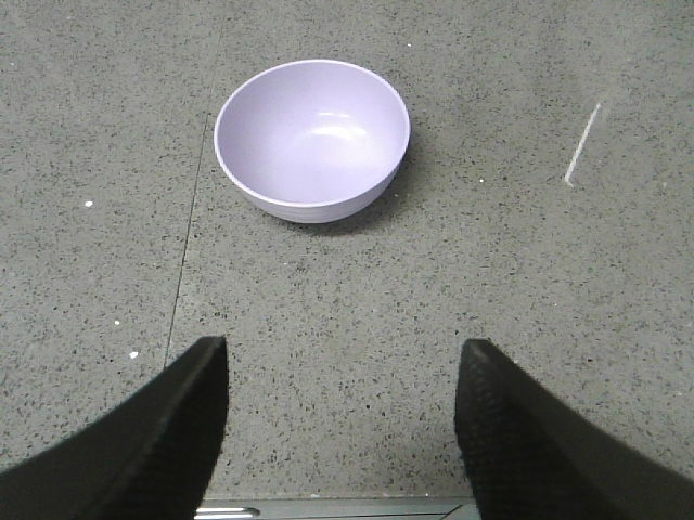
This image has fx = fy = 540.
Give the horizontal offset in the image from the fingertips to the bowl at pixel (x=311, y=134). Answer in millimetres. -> 24 millimetres left.
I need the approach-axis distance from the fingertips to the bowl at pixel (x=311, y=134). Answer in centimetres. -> 31.9 centimetres in the pointing direction.
